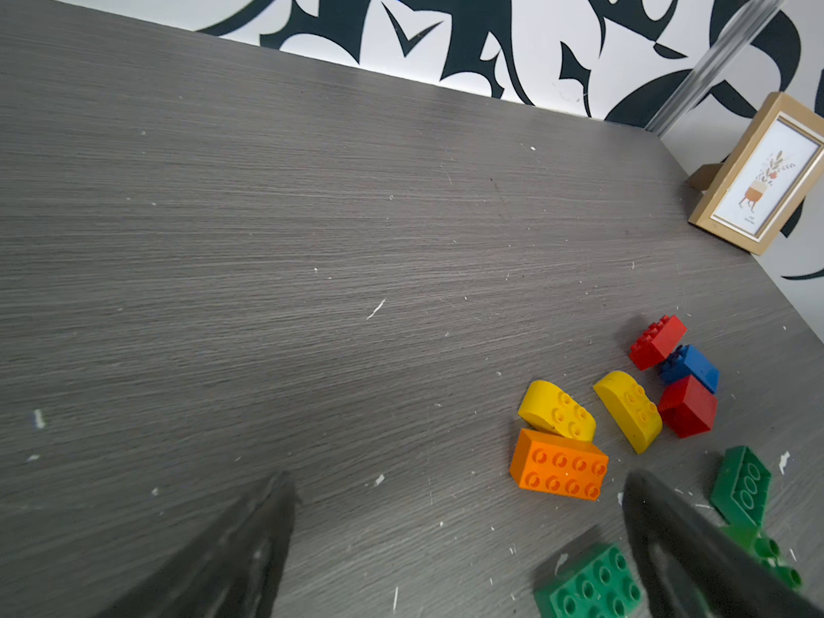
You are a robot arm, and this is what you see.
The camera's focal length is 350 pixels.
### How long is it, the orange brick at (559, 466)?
2.6 in

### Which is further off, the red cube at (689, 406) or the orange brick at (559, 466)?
The red cube

